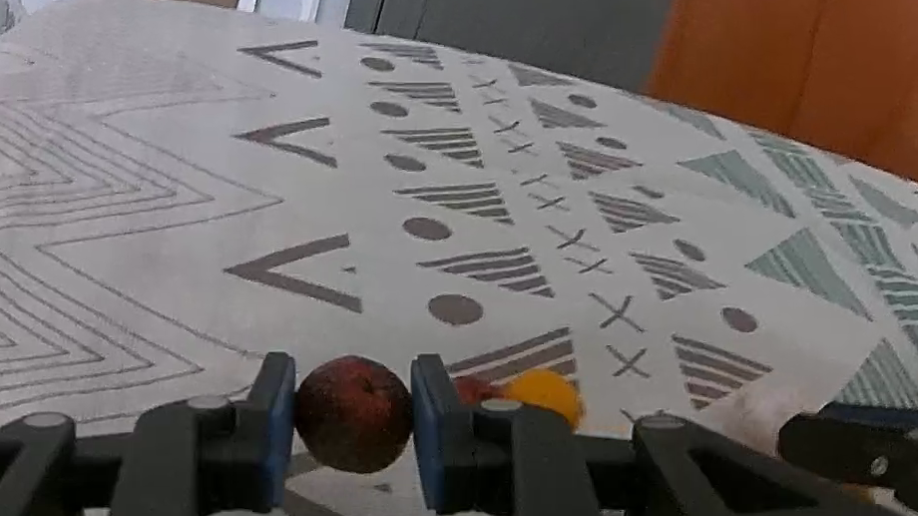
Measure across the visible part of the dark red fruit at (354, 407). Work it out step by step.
Physical span ≈ 2.1 cm
Endpoints: (344, 471), (363, 357)
Span in the image = √((363 - 344)² + (471 - 357)²) = 116 px
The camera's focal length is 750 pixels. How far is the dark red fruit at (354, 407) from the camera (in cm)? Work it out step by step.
Depth = focal length × physical span / span in the image = 750 × 2.1 / 116 = 13.6 cm
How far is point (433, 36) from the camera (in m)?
1.662
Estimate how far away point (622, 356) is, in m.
0.240
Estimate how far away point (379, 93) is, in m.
0.365
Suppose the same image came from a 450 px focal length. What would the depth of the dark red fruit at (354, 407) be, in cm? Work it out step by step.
Depth = focal length × physical span / span in the image = 450 × 2.1 / 116 = 8.1 cm
